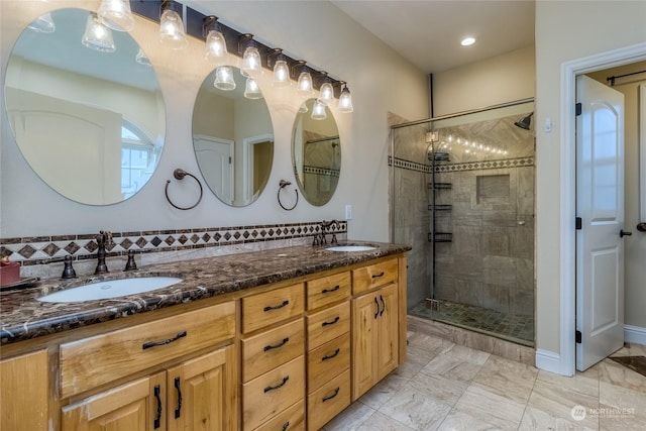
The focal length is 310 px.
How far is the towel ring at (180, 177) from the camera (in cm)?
156.2
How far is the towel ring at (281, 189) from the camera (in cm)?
209.6
